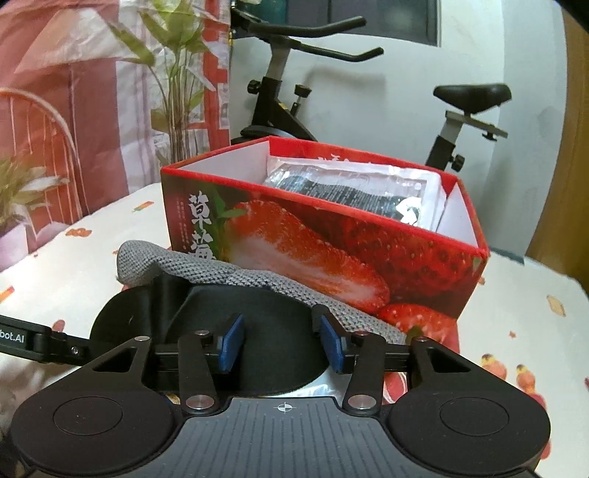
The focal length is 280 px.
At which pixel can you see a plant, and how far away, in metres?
(177,74), 0.526 metres

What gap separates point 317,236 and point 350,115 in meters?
0.981

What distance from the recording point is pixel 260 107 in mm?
831

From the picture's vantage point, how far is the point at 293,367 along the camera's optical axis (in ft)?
0.439

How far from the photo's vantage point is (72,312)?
0.812 feet

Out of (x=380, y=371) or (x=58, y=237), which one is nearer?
(x=380, y=371)

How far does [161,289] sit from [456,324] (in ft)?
0.986

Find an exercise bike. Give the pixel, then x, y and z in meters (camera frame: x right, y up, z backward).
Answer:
[299,92], at (0.052, 0.517, -0.754)

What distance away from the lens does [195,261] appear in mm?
248

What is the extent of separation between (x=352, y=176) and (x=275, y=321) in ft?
0.878

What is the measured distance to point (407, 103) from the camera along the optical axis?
0.851m

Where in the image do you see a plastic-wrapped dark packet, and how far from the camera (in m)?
[353, 191], 0.336 m

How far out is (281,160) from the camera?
0.417 m

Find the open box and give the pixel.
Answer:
(331, 239)

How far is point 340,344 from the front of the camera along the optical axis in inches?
4.03

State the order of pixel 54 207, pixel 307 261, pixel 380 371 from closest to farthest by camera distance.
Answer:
1. pixel 380 371
2. pixel 307 261
3. pixel 54 207

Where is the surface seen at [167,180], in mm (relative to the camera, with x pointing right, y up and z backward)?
(-118, 77, -257)

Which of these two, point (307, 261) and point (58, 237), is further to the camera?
point (58, 237)

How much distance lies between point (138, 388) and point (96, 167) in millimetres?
547

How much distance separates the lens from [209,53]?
58.9 centimetres

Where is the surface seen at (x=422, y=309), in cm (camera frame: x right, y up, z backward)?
(10.4, -4.0, -18.5)
